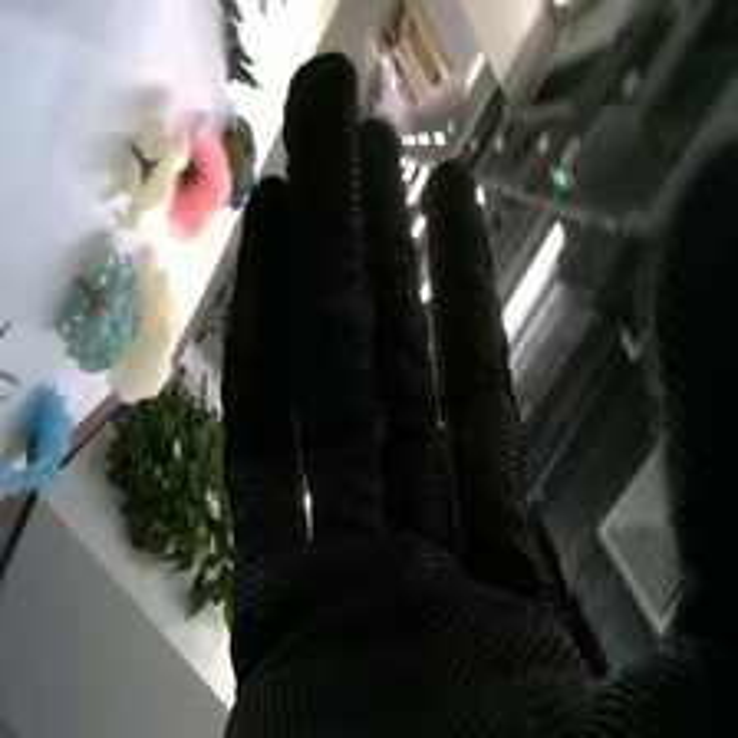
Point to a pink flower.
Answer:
(202,186)

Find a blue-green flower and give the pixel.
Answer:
[100,311]

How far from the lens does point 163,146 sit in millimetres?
240

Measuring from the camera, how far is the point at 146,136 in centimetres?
22.1

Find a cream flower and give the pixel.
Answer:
[153,334]
